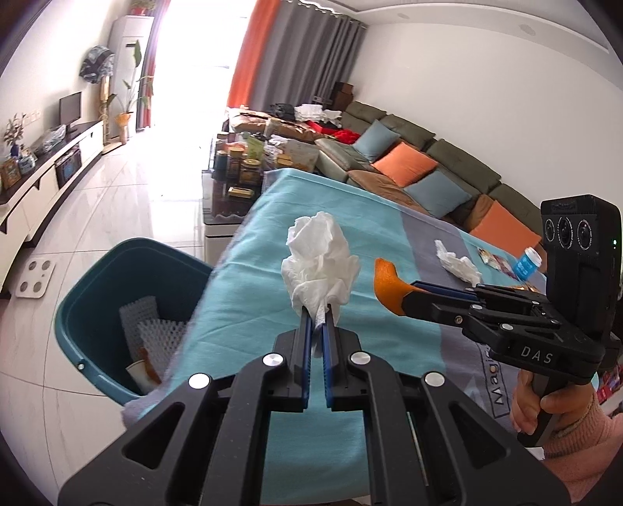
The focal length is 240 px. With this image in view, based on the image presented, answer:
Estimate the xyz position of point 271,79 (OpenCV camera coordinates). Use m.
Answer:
(-0.615, -2.427, 2.727)

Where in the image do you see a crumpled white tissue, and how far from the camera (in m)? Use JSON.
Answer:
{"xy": [319, 265], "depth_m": 0.121}

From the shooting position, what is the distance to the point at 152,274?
0.27m

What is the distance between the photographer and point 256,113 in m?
2.50

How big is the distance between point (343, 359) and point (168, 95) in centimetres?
383.2

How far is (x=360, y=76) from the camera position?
2779mm

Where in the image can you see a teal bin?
(78, 311)

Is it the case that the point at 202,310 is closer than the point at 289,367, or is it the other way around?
the point at 289,367

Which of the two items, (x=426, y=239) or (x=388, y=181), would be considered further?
(x=388, y=181)

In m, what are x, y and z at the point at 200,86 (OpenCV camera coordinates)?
(-1.608, -2.309, 2.509)

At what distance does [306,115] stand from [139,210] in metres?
2.15

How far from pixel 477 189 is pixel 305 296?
1.82 m

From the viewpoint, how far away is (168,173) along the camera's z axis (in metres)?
1.70

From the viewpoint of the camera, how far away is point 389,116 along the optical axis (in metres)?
2.19

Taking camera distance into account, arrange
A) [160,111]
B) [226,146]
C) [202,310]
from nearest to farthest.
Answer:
[202,310]
[226,146]
[160,111]

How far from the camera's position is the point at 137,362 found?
234mm

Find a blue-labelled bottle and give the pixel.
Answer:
(528, 263)

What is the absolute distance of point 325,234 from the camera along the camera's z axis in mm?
133

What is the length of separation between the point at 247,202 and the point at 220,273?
752mm

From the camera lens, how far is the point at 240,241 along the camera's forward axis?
25.0 cm
